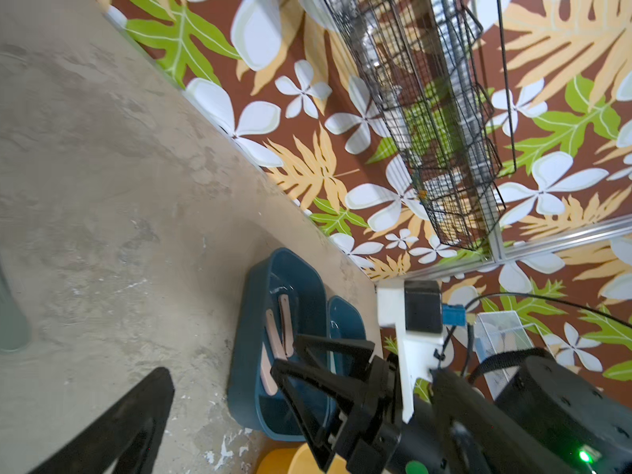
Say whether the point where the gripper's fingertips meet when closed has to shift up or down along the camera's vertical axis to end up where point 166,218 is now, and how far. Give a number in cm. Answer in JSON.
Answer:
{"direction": "up", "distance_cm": 7.3}

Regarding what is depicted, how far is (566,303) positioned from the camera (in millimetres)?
717

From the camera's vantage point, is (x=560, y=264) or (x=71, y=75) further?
(x=560, y=264)

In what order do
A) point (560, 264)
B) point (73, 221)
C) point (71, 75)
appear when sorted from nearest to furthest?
point (73, 221)
point (71, 75)
point (560, 264)

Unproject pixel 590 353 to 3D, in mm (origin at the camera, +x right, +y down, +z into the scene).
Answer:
(634, 253, 652)

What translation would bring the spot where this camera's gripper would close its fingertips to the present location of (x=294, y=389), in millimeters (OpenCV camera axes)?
(-14, 68, 124)

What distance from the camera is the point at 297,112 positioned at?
19.89 inches

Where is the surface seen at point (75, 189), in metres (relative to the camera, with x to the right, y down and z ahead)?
(-0.251, -0.047, 0.262)

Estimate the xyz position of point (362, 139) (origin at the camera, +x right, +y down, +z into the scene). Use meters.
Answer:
(0.093, -0.188, 0.550)

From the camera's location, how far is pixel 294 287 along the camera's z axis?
1.677 ft

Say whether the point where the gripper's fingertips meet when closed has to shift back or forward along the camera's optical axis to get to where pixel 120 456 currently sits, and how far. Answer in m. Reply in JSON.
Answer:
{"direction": "back", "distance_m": 0.026}

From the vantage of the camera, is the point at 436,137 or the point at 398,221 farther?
the point at 398,221

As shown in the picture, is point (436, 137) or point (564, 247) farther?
point (564, 247)

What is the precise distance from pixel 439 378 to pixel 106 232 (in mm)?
329

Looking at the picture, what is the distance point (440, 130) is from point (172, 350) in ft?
1.79

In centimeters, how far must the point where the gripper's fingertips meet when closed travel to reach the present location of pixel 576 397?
18.1

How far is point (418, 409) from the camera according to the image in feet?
0.69

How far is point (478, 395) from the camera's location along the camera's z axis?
8.3cm

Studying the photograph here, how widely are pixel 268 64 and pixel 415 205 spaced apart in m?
0.47

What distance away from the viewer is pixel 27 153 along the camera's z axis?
237 millimetres

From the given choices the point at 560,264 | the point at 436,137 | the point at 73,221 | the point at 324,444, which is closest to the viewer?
the point at 324,444

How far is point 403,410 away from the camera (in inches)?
7.73

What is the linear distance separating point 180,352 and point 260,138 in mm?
403

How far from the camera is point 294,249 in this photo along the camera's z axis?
0.59 metres

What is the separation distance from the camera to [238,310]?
399 millimetres

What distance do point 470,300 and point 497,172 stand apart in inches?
16.71

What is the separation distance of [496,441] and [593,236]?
96.4 cm
